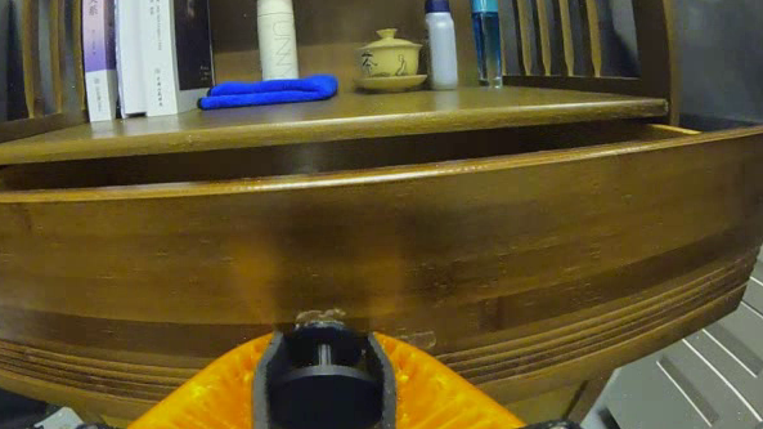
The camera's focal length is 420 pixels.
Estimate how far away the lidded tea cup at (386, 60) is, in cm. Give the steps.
Physical size: about 7.1 cm
Edge pixels: (357, 60), (420, 60)
Size in pixels = 420 - 357 = 63 px
Distance from the camera = focal length * physical size / size in pixels = 420 * 7.1 / 63 = 47.3 cm
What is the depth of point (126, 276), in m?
0.14
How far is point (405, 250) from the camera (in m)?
0.14
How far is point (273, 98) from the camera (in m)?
0.42
